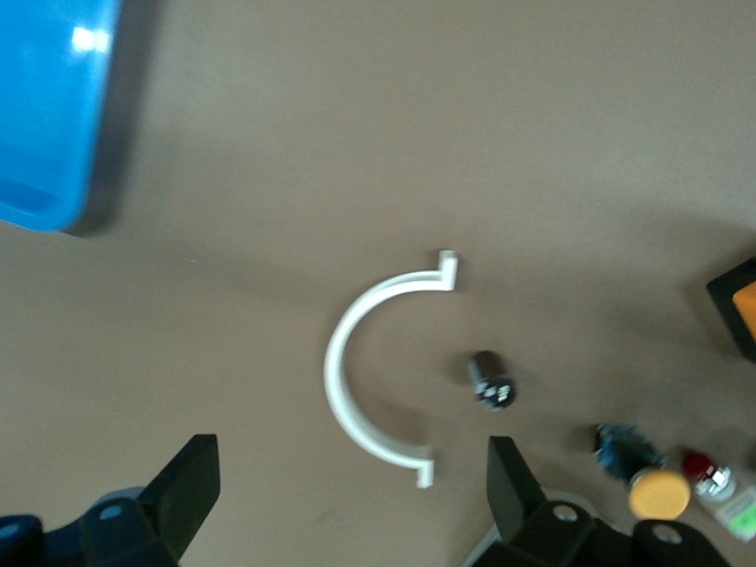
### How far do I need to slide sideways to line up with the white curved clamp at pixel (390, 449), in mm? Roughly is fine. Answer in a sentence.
Relative to the jaws, the side-to-side position of the white curved clamp at pixel (390, 449) is 17 millimeters to the right.

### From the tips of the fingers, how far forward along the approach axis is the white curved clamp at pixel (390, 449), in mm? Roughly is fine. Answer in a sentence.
Looking down the gripper's axis, the fingertips are behind the white curved clamp at pixel (390, 449) by 212 millimeters.

